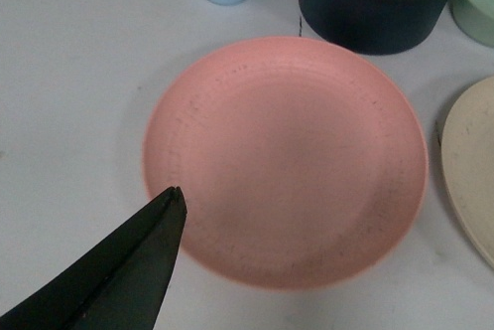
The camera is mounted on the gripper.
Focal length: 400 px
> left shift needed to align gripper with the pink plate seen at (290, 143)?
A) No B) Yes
B
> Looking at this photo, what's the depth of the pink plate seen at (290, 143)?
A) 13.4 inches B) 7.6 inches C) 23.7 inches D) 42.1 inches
A
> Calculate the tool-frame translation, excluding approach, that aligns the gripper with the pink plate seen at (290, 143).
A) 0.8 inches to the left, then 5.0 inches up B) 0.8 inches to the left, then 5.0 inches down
B
